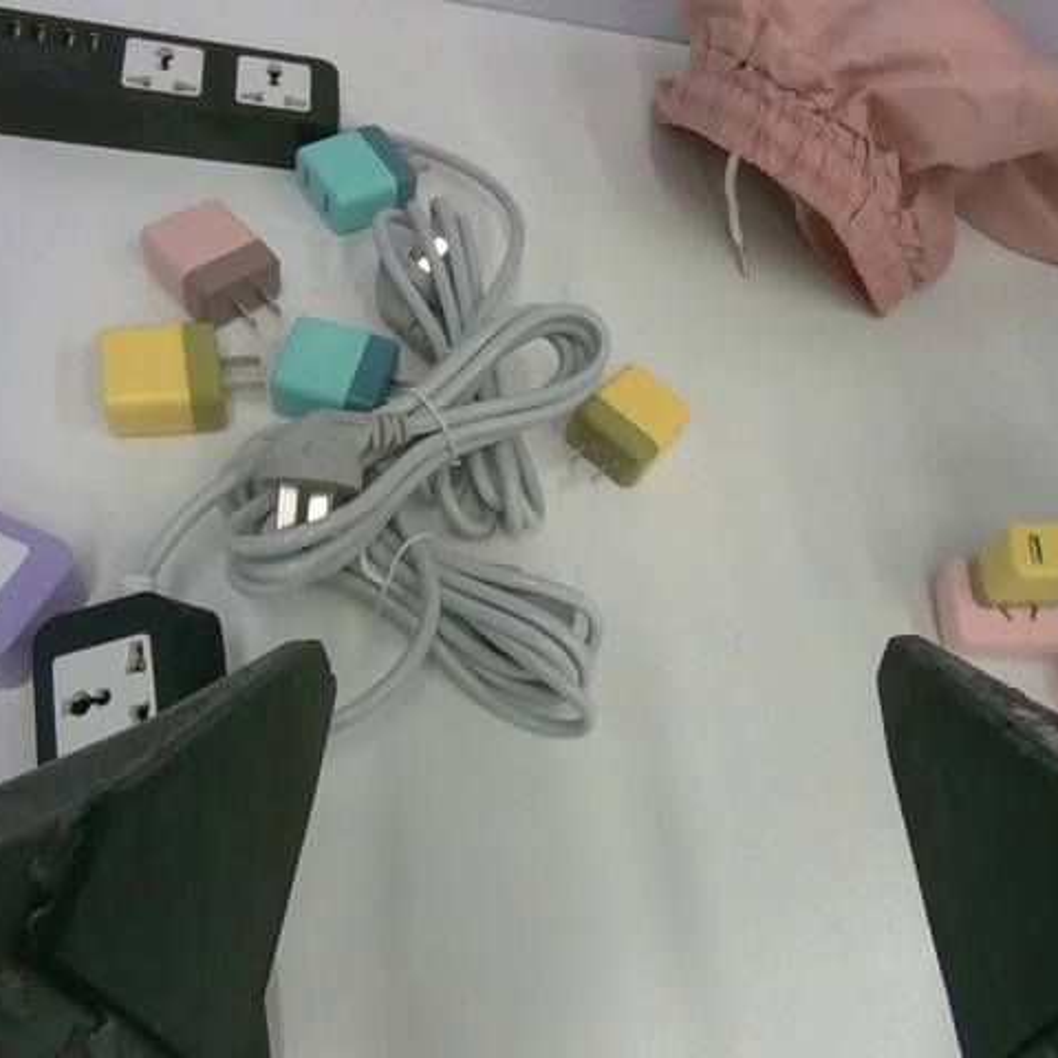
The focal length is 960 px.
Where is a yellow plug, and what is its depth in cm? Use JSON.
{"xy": [631, 419], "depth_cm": 43.4}
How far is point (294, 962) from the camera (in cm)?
32.0
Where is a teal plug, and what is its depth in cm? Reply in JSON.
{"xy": [358, 177], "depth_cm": 45.5}
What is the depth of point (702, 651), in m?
0.420
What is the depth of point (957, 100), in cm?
46.1
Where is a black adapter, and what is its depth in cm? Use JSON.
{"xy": [104, 87], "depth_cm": 42.7}
